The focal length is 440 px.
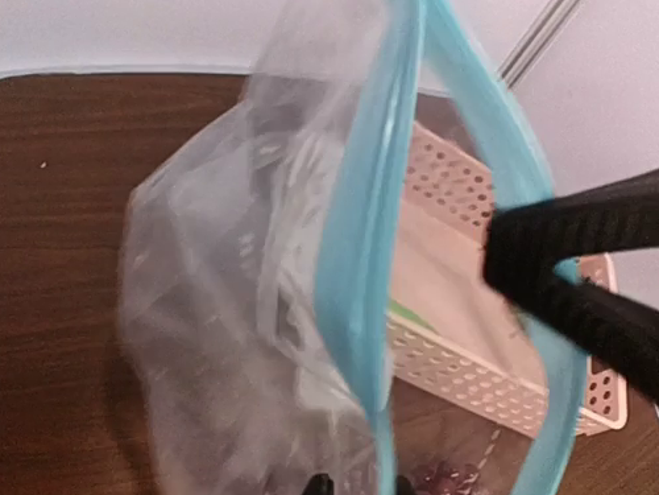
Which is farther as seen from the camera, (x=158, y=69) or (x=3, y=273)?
(x=158, y=69)

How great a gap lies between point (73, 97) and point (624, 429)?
69.6cm

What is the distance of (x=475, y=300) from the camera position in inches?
16.55

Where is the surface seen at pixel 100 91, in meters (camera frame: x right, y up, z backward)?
(-0.236, 0.160, -0.399)

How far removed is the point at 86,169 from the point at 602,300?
38.5 cm

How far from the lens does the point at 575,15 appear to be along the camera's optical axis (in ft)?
1.813

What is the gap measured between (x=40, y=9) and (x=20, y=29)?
0.103 ft

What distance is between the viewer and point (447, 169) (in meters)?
0.416

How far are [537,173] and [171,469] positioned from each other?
26.5cm

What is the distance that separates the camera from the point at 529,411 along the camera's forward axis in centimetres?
31.0

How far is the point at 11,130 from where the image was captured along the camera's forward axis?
335 millimetres

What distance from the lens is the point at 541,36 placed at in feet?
1.953

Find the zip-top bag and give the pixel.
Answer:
(227, 317)

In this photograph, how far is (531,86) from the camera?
650 millimetres

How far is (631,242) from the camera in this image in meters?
0.067

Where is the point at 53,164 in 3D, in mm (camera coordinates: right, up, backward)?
(-241, 74, -333)

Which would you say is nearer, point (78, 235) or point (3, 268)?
point (3, 268)

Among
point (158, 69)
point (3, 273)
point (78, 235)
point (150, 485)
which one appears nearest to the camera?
point (150, 485)
